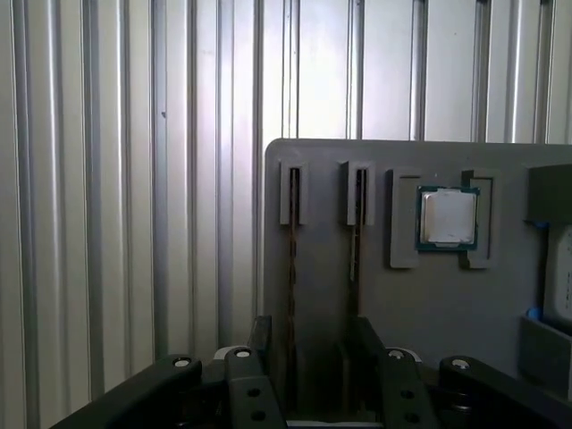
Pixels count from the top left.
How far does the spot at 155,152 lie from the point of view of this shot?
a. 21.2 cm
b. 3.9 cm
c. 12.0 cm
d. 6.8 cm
a. 21.2 cm

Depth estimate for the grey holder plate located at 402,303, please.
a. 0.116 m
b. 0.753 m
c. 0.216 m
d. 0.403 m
c. 0.216 m

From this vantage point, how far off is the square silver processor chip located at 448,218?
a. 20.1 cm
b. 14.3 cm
a. 20.1 cm

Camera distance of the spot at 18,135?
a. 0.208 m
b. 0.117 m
a. 0.208 m

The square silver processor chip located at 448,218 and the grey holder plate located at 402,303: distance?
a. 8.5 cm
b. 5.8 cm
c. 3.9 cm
b. 5.8 cm

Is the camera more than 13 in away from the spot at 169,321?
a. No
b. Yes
a. No

